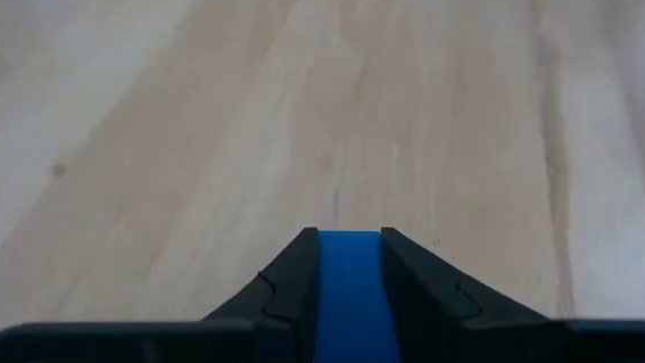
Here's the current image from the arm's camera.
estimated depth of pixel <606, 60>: 0.238m
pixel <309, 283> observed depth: 0.073m
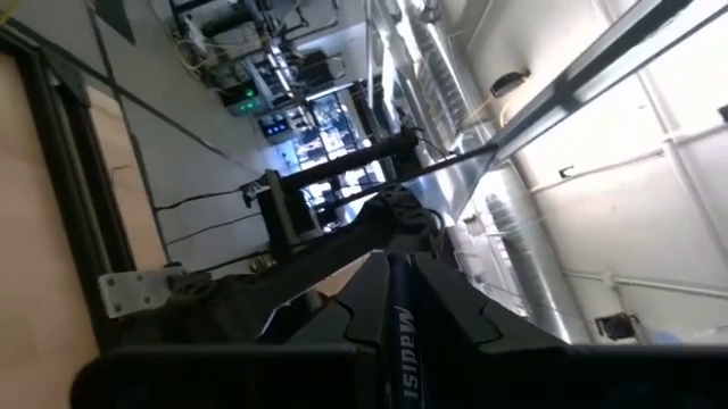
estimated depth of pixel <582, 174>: 3.106m
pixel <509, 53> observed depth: 3.435m
